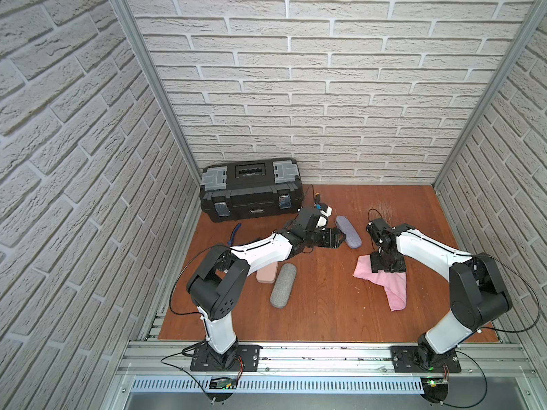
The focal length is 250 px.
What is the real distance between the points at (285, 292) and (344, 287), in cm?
21.7
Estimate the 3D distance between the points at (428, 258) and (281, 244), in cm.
35.0
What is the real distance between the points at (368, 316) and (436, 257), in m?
0.404
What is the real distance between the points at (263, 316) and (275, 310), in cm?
4.6
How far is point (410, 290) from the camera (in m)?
0.899
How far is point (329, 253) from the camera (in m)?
0.990
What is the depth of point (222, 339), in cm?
60.3
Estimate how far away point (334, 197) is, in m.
1.182
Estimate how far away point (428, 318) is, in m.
0.841
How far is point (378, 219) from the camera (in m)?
0.772
